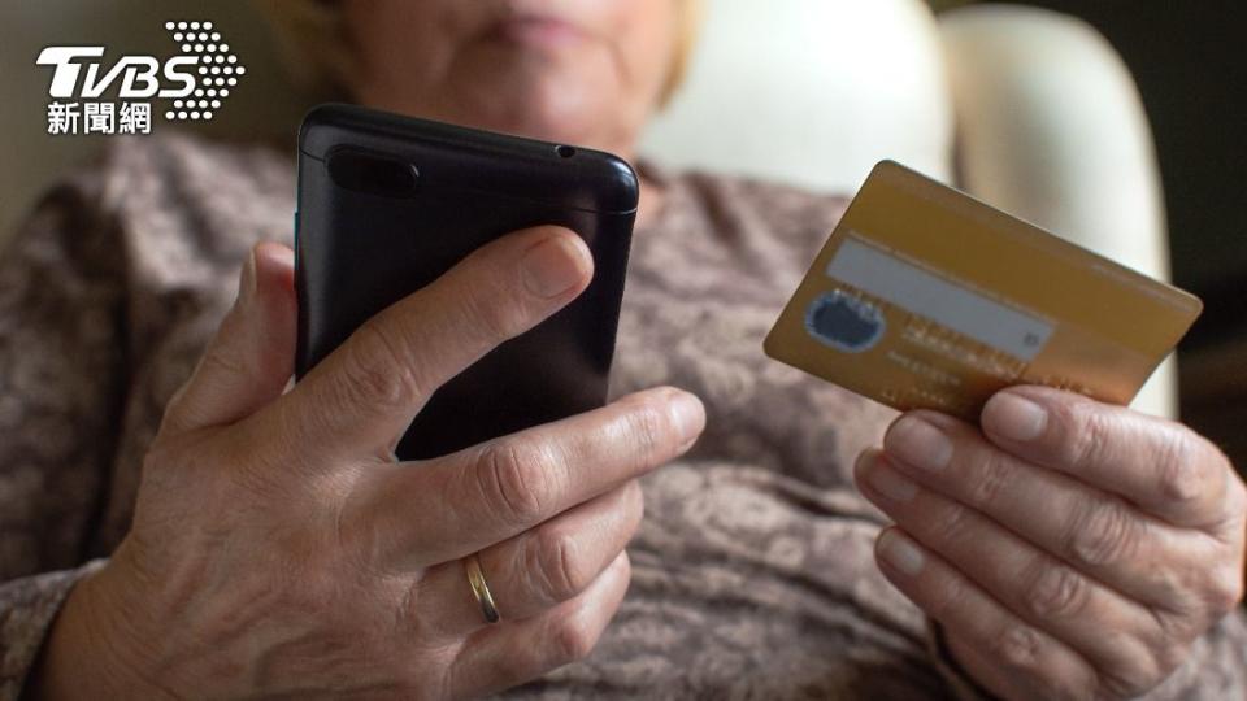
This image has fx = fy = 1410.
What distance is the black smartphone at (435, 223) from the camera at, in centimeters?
30.2 centimeters
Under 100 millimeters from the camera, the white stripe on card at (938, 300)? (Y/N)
N
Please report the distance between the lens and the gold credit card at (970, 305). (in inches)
13.3 inches
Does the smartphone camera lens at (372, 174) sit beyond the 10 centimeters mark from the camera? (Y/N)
Y
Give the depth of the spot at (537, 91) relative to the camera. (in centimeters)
47.1 centimeters
